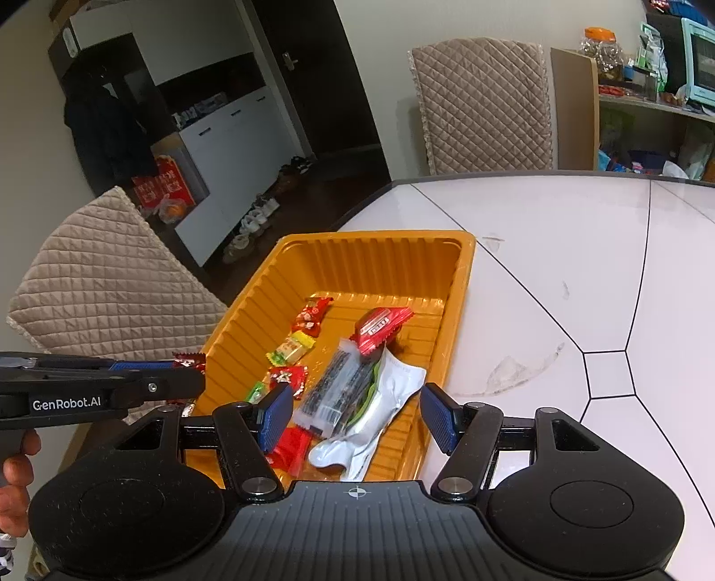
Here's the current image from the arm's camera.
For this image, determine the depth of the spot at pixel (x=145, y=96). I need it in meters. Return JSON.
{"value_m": 1.424}
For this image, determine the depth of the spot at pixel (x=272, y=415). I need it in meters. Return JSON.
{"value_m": 0.106}
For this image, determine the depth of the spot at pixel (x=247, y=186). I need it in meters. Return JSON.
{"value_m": 2.296}
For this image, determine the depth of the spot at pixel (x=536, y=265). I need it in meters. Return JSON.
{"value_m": 0.323}
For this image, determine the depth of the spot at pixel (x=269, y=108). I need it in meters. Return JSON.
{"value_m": 2.424}
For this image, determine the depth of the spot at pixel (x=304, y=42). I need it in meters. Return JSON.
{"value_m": 2.134}
